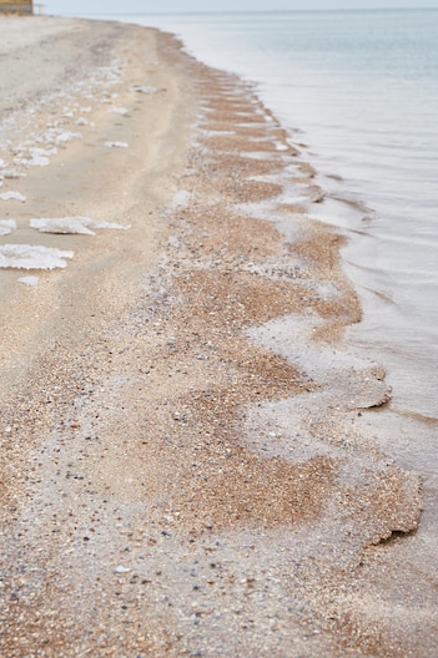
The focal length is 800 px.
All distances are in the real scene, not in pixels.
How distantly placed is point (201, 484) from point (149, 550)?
60 centimetres

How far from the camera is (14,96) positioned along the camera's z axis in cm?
1818

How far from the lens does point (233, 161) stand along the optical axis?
42.4 feet

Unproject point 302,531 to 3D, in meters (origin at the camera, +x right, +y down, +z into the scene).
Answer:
(0.40, 0.98, 3.84)

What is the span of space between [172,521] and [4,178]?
7456 millimetres

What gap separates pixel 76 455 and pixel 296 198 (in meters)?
7.22

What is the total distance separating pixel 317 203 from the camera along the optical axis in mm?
10765

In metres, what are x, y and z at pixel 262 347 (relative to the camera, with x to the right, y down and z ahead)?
(0.32, 0.13, 5.90)

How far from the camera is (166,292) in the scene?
6795 millimetres

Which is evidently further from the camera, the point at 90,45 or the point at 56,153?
the point at 90,45

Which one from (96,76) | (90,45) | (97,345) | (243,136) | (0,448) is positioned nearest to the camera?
(0,448)

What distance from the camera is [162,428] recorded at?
4653 mm

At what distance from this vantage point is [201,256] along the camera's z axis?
7833 mm

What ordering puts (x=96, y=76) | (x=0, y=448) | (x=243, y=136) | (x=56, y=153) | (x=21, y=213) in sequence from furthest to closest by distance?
(x=96, y=76), (x=243, y=136), (x=56, y=153), (x=21, y=213), (x=0, y=448)

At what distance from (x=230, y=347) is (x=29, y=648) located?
311cm

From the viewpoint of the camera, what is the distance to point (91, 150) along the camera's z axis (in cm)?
1272

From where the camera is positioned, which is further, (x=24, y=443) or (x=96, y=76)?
(x=96, y=76)

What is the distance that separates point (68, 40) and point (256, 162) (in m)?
33.7

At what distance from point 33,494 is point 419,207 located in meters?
8.22

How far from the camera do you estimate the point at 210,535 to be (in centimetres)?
375

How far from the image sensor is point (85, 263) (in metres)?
7.34

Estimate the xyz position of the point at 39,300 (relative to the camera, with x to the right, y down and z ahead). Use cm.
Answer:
(-144, -22, 636)
